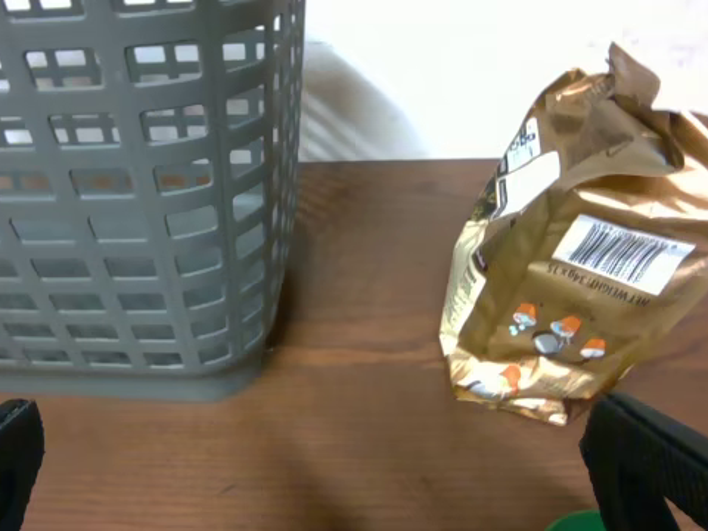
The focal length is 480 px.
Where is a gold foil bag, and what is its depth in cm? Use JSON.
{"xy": [596, 297], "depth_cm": 22.7}
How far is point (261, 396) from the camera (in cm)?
31.3
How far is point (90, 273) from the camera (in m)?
0.229
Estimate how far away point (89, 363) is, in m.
0.271
